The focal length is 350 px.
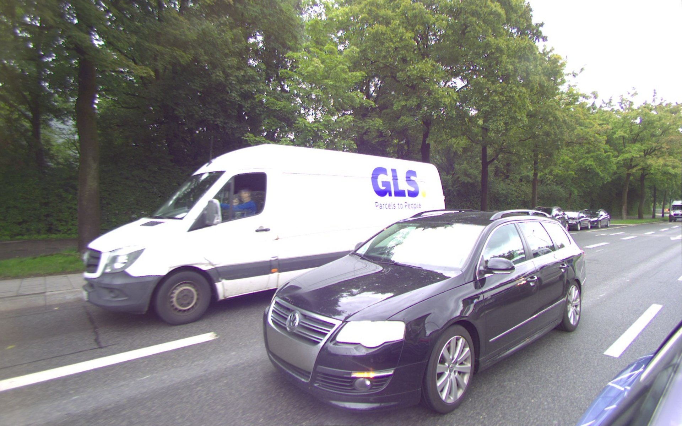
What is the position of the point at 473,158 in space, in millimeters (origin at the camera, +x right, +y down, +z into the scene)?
(12308, -4398, 31746)

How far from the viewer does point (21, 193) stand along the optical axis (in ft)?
39.8

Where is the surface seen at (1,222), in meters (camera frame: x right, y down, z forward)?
(-11.28, 0.44, 11.87)

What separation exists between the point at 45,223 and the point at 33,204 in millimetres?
1701

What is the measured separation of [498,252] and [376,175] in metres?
3.58

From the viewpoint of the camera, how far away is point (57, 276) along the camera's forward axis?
285 inches

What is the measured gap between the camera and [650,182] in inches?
1685

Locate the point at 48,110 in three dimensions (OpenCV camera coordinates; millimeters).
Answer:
(-11804, -3887, 14467)

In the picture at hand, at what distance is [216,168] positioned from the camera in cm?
564

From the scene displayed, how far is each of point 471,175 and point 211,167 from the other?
27648 millimetres

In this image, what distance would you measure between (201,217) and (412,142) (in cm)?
2617

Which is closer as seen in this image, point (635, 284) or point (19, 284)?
point (19, 284)

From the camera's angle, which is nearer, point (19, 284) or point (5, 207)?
point (19, 284)

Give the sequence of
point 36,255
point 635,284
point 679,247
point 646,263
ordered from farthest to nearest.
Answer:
point 679,247, point 646,263, point 36,255, point 635,284

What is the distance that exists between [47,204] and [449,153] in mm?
30177

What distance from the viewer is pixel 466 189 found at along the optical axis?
99.2ft

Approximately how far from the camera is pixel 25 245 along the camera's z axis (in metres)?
11.0

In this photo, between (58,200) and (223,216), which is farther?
(58,200)

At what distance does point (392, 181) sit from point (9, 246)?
11.8 meters

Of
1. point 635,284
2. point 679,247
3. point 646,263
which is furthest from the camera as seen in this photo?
point 679,247

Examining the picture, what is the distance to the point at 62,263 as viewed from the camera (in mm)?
8133

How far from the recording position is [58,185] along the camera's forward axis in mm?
12904

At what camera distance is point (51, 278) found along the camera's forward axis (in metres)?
7.04
